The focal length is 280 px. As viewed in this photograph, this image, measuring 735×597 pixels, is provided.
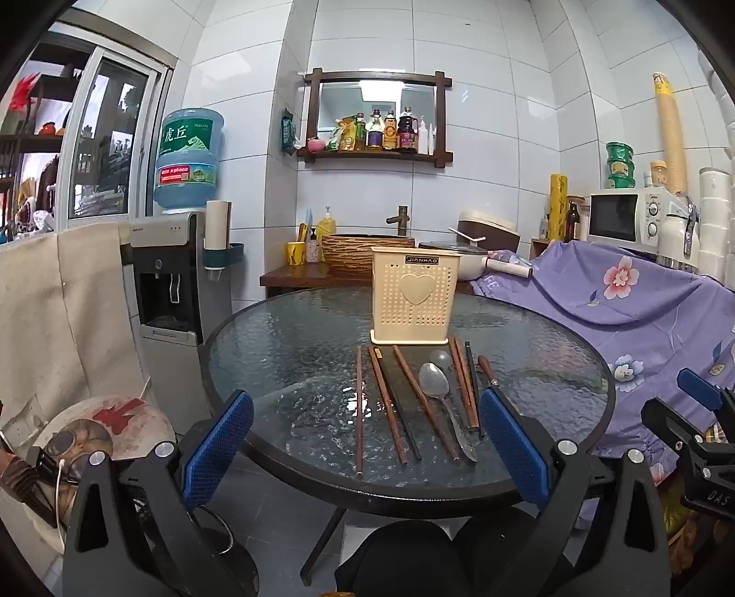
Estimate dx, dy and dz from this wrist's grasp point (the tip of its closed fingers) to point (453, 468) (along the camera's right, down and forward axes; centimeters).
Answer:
(7.8, 10.7, 8.4)

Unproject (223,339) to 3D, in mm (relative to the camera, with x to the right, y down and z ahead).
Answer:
(-257, 54, 456)

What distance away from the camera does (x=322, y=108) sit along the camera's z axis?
1216 mm

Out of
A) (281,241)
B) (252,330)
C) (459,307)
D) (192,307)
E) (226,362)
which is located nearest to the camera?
(226,362)

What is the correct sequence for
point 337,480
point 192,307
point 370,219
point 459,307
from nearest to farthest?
1. point 337,480
2. point 459,307
3. point 192,307
4. point 370,219

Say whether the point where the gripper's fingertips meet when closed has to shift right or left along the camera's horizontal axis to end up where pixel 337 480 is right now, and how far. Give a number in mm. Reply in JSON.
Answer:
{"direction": "left", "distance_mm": 24}

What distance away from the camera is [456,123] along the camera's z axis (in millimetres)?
1197

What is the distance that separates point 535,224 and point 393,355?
137.9 centimetres

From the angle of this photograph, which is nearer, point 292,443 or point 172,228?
point 292,443

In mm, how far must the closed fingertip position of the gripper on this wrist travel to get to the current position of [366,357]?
295

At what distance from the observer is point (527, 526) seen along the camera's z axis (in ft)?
0.81

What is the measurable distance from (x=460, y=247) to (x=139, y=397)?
1438mm

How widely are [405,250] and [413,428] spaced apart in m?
0.26

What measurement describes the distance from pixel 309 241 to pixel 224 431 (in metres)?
1.27

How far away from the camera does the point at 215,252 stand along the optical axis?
0.83 meters

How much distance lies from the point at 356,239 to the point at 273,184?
44.6 centimetres

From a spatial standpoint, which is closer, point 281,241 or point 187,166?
point 187,166

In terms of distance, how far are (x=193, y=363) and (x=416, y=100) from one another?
1.60m

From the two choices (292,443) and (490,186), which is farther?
(490,186)

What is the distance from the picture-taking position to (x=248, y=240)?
1.04 meters

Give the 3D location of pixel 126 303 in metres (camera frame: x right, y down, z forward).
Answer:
(-0.923, -0.020, 0.788)

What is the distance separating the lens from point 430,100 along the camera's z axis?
46.03 inches

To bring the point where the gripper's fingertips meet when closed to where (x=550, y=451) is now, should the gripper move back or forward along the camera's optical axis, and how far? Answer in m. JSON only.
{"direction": "back", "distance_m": 0.068}

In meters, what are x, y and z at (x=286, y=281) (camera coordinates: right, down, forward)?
(-0.297, -0.103, 1.013)

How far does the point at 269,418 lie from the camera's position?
0.27m

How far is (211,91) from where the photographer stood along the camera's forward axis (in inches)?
32.92

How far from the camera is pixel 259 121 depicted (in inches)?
34.98
